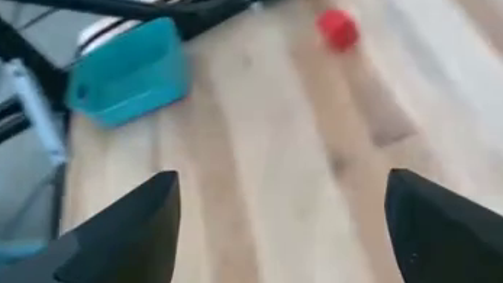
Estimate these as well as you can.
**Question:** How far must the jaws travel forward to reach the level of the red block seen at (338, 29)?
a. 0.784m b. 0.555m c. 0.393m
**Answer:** c

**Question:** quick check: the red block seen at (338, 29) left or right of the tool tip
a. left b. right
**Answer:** b

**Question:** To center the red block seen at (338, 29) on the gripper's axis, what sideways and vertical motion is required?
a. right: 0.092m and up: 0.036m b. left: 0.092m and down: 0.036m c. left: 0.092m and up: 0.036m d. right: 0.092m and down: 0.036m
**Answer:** d

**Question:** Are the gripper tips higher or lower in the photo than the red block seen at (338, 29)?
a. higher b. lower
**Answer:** b

